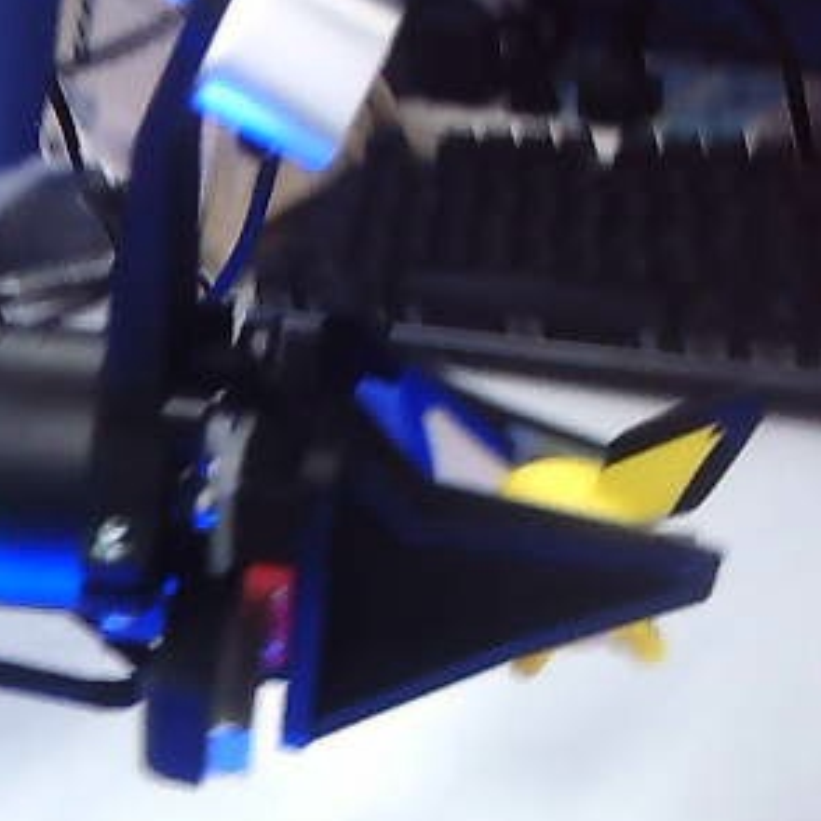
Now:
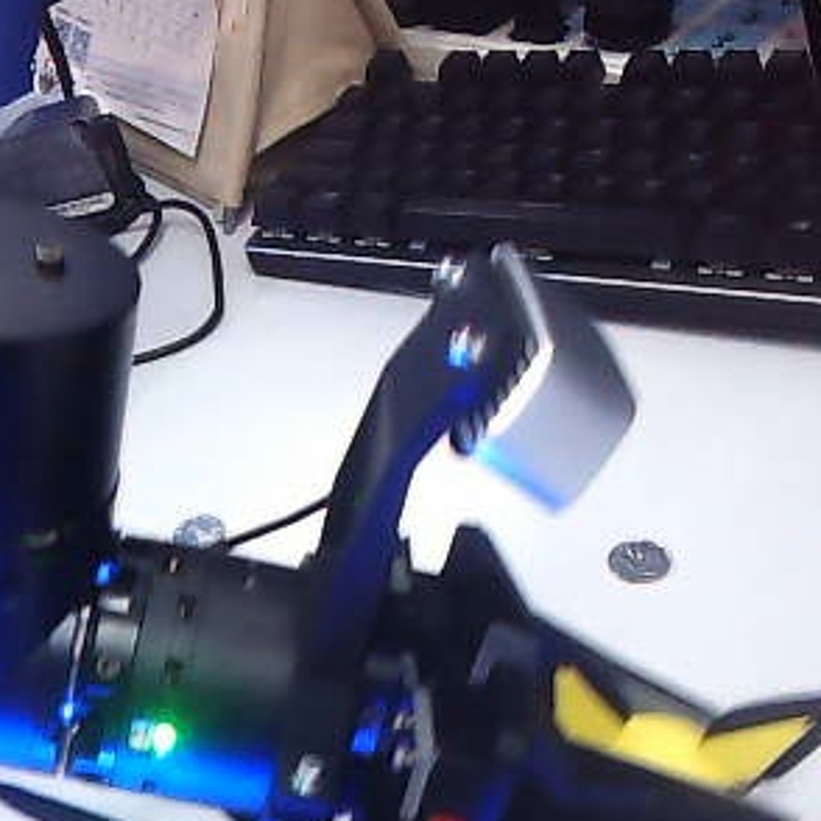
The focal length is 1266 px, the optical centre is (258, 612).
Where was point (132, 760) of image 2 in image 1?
moved
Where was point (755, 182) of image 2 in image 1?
[740, 263]
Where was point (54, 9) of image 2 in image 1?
[64, 80]
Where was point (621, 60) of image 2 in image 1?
[612, 137]
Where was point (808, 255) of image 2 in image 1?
[790, 335]
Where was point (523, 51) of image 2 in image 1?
[518, 131]
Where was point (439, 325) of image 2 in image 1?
moved
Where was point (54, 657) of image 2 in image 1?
moved
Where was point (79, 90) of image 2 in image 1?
[87, 158]
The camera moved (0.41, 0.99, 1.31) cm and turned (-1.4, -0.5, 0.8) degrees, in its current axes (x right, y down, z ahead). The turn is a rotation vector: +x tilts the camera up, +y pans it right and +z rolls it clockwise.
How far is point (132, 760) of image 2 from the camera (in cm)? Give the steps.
In image 1: it moved, so can't triangulate
Estimated depth: about 26.0 cm
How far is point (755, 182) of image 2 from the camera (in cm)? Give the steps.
In image 1: (740, 263)
Lens distortion: small
Without the rotation = (740, 263) rotated by (1.4, 0.5, -0.8) degrees = (751, 221)
Shift in y = 221 - 182 = 39 px
Pixels from centre = 221 - 612 = -391 px
Depth = (focal length * move down - pixels from centre * move ahead) / shift = (1266 * 0.99 - (-391) * 1.31) / 39 = (1253.34 - (-512.21)) / 39 = 1765.55 / 39 = 45.3 cm
